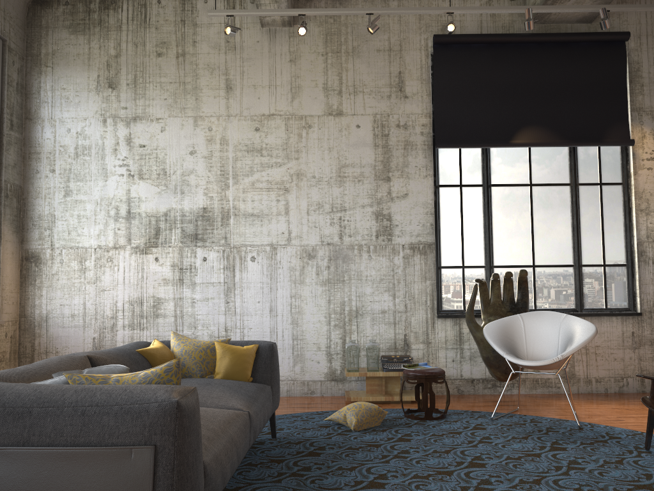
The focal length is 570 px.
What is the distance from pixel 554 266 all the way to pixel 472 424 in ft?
9.30

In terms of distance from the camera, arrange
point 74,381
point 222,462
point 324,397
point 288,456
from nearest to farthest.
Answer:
point 74,381 < point 222,462 < point 288,456 < point 324,397

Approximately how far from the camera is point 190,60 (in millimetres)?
7229

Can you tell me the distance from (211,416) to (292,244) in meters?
4.16

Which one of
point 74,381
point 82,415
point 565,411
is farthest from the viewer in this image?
point 565,411

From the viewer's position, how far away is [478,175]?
7223 millimetres

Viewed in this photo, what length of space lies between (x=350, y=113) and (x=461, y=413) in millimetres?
3854

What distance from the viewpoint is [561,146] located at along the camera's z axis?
23.0 feet

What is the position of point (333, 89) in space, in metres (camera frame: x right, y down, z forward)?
(0.08, -2.21, 7.20)

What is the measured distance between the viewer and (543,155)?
7.24 m

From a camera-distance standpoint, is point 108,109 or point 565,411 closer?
point 565,411

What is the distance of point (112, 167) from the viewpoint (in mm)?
7137

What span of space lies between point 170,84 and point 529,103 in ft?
15.0

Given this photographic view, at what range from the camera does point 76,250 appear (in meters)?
7.07

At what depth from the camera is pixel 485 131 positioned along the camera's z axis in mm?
7130

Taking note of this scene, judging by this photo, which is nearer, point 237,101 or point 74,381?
point 74,381

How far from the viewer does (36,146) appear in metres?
7.16

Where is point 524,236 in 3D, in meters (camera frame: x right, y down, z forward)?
(2.50, -0.34, 7.17)

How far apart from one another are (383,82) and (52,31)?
14.1ft

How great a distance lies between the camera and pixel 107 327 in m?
7.00

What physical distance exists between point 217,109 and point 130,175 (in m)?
1.37

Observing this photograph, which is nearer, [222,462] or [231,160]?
[222,462]

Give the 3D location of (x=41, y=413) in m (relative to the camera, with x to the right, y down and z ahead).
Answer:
(-1.01, 0.53, 2.01)
